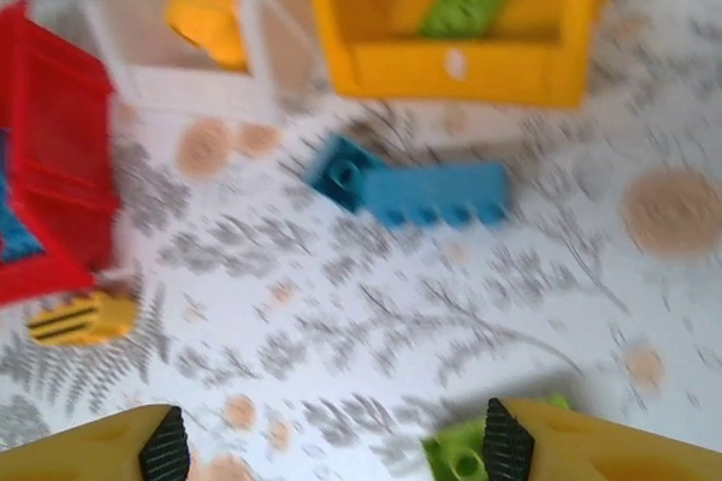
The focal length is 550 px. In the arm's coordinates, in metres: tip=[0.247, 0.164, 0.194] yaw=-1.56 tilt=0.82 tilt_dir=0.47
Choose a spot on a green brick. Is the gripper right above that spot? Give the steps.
Green brick: at (465, 471)
Going straight down, the gripper lands at: (505, 391)
Gap right in the image ≈ -0.016 m
Gap up in the image ≈ -0.032 m
Image right, in the arm's axes = (cos(yaw), sin(yaw)) = (cos(-1.56), sin(-1.56)) = (0.011, -1.000)
Image up, in the arm's axes = (-sin(yaw), cos(yaw)) = (1.000, 0.011)
Move = gap right · image right + gap up · image up = -0.016 · (0.011, -1.000) + (-0.032) · (1.000, 0.011) = (-0.032, 0.016) m
New position = tip + move = (0.247, 0.164) + (-0.032, 0.016) = (0.215, 0.180) m
Length of the move = √((-0.032)² + 0.016²) = 0.036 m
Lined up (within 0.02 m)? 0.036 ≥ 0.02, so no
